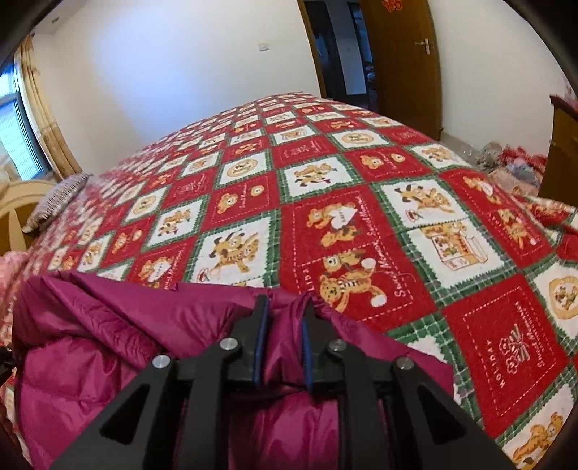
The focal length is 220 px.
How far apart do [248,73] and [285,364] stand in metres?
2.05

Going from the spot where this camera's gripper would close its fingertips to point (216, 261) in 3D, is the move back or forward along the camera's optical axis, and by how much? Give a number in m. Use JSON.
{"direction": "forward", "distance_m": 0.052}

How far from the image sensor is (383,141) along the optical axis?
26.7 cm

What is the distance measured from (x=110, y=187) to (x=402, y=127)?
824 millimetres

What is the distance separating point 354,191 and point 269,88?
1902 millimetres

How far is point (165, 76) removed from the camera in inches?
49.01

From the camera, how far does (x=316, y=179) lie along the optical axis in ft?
0.76

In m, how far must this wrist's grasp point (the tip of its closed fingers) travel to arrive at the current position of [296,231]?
0.07

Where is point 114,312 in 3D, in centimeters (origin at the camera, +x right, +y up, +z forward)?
(-12.1, -4.7, 12.1)

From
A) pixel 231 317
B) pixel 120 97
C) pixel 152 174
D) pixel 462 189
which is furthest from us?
pixel 120 97

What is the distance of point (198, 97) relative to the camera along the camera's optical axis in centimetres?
146.5

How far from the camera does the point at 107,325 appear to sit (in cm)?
10.9

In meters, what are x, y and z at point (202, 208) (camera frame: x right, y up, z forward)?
(-0.097, 0.047, 0.253)

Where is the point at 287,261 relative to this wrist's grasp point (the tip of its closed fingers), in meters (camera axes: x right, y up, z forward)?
(0.003, 0.026, 0.033)

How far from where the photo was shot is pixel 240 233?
199mm

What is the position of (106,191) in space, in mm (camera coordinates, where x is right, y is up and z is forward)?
(-579, 183, 538)

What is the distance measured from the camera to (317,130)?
34.8 cm

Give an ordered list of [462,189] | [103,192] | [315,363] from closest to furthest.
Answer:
[315,363] < [462,189] < [103,192]

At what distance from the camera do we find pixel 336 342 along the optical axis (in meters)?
0.08

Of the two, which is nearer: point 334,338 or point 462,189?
point 334,338

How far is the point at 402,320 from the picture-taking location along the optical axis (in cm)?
10.8

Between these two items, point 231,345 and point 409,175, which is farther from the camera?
point 409,175

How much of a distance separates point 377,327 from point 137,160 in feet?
3.05

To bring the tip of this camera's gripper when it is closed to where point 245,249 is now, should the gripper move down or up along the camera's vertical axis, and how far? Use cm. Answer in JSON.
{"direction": "up", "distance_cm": 3.4}

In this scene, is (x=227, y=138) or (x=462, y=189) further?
(x=227, y=138)

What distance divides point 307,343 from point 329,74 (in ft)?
12.12

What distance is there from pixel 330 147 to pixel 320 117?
185 millimetres
